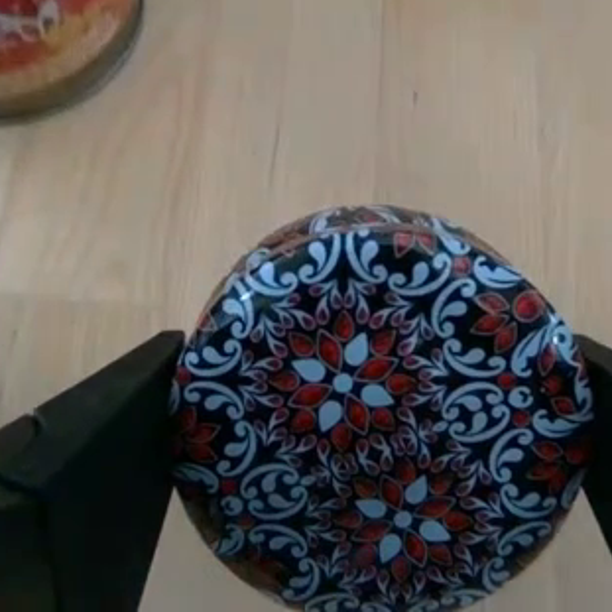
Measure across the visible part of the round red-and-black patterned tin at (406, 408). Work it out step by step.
Actual size ≈ 5.7 cm
Edges: (172, 408), (593, 408)
Apparent size = 593 − 172 = 421 px
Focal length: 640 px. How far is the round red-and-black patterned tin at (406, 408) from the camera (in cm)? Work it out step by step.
Depth = focal length × actual size / apparent size = 640 × 5.7 / 421 = 8.7 cm
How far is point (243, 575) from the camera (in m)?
0.09
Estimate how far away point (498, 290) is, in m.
0.08
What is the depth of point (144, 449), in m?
0.08
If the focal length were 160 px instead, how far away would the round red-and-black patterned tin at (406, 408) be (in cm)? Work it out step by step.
Depth = focal length × actual size / apparent size = 160 × 5.7 / 421 = 2.2 cm
